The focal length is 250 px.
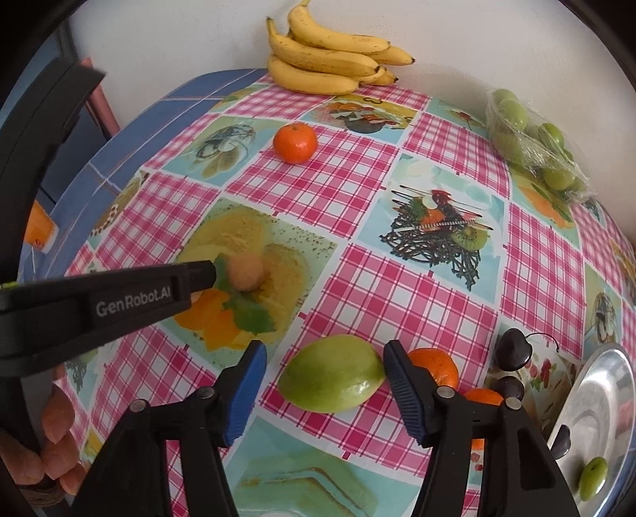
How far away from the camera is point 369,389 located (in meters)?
0.102

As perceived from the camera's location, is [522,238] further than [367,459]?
Yes

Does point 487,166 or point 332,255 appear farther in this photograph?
point 487,166

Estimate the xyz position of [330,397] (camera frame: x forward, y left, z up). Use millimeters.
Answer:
(98, -3, -51)

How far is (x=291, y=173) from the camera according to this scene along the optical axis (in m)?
0.202

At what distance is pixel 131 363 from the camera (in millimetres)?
136

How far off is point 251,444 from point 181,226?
0.179 m

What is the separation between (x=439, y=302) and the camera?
14.9cm

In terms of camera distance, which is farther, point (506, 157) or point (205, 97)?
point (205, 97)

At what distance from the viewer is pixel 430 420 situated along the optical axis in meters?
0.063

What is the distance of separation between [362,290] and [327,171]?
0.114 m

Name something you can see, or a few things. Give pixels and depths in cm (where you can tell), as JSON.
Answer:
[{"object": "steel plate", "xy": [596, 401]}, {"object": "large green mango-like fruit", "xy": [331, 378], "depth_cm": 9.9}, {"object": "small green fruit", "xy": [592, 483]}]

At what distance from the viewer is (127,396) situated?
124mm

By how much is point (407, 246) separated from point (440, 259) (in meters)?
0.026

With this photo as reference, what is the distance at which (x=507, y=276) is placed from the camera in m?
0.154

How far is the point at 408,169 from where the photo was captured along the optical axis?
0.198 m

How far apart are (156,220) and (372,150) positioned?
22.1 cm

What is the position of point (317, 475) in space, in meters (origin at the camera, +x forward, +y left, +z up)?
(0.109, 0.003, -0.113)
